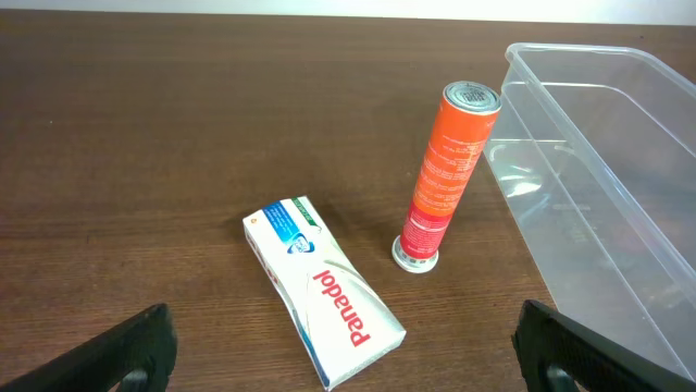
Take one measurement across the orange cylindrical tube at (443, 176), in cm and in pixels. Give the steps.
Real size ≈ 2.6 cm
Edges: (421, 169), (466, 184)
Size in the image = √((466 − 421)² + (184 − 169)²) = 47 px
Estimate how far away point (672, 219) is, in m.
0.286
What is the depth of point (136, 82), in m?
0.398
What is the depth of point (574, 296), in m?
0.238
